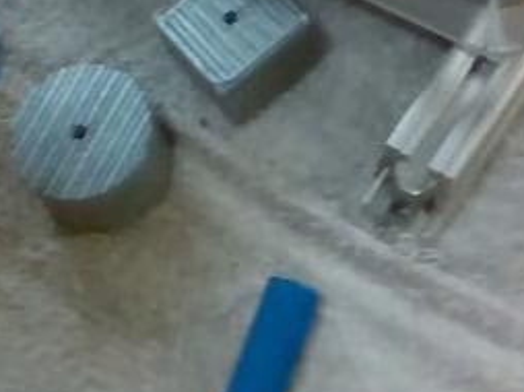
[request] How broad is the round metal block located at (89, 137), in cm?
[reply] 4.7
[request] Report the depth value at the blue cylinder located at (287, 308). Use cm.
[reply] 39.2
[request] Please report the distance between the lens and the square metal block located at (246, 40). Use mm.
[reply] 408
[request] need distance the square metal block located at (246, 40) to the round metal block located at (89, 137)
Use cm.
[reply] 6.0
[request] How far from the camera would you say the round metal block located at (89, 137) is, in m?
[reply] 0.412
